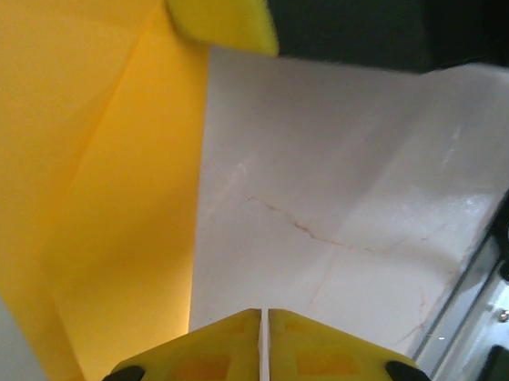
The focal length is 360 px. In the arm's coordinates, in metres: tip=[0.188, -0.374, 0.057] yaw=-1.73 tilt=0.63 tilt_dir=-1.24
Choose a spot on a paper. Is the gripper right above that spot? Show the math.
Paper: at (104, 205)
Where the gripper would land: (204, 278)
Gap right in the image ≈ -0.030 m
Gap up in the image ≈ 0.031 m
Image right, in the arm's axes = (cos(yaw), sin(yaw)) = (cos(-1.73), sin(-1.73)) = (-0.159, -0.987)
Image up, in the arm's axes = (-sin(yaw), cos(yaw)) = (0.987, -0.159)
Move = gap right × image right + gap up × image up = -0.030 × (-0.159, -0.987) + 0.031 × (0.987, -0.159) = (0.035, 0.025) m
Target = tip + move = (0.188, -0.374) + (0.035, 0.025) = (0.223, -0.349) m
Distance to move = √(0.035² + 0.025²) = 0.043 m
Lined up (within 0.02 m)? 0.043 ≥ 0.02, so no
